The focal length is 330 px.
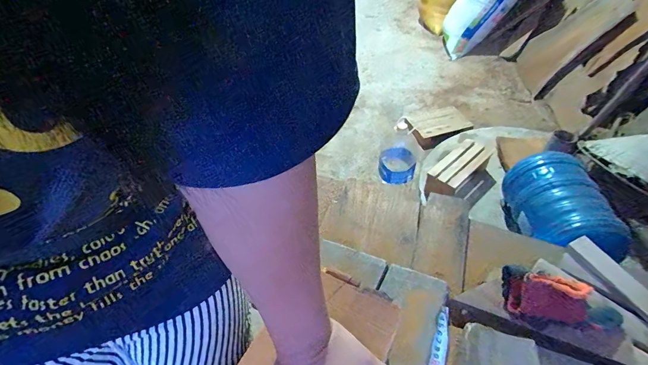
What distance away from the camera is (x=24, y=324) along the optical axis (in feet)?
0.797

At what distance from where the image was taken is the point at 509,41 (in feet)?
7.367

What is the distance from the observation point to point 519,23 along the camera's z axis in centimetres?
207.0

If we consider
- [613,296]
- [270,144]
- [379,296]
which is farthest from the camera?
[613,296]

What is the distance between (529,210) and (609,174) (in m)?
0.301

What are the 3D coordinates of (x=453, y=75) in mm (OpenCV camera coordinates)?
(913, -750, 2348)

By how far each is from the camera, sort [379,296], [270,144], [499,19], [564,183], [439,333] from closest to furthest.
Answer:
1. [270,144]
2. [379,296]
3. [439,333]
4. [564,183]
5. [499,19]

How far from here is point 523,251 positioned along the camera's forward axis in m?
0.566

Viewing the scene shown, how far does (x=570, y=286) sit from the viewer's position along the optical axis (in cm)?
40.1

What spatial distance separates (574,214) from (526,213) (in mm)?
213

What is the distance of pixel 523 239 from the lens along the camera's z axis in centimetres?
59.0

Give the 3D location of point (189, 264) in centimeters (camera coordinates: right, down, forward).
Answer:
(-16.2, 9.8, 40.1)

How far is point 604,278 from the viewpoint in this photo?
507 mm

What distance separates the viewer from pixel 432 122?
77.36 inches

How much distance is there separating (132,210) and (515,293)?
0.463 meters

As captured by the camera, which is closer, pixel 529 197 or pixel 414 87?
pixel 529 197

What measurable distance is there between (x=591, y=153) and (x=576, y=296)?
1159mm

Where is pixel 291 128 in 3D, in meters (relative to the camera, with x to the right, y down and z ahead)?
(-0.022, -0.036, 0.221)

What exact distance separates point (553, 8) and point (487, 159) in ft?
3.023

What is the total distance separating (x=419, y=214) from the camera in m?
0.614

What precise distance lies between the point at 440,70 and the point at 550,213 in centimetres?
167.8

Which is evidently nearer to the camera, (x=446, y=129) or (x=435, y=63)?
(x=446, y=129)

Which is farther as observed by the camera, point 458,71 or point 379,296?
point 458,71
